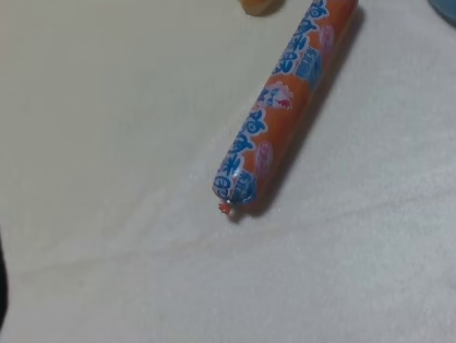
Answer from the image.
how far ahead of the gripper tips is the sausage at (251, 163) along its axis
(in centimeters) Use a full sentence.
The axial distance from the jaws to the sausage at (251, 163) is 21.4 centimeters.
